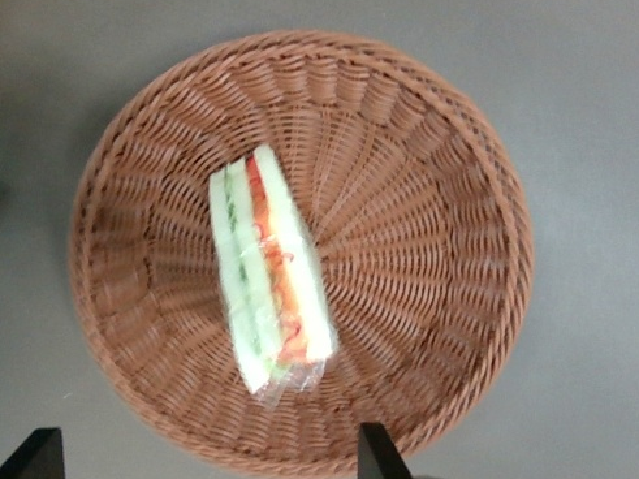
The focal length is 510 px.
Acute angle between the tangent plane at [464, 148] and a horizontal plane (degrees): 68°
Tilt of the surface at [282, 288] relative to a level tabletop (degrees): 37°
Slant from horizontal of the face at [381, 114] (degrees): 60°
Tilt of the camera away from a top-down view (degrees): 10°
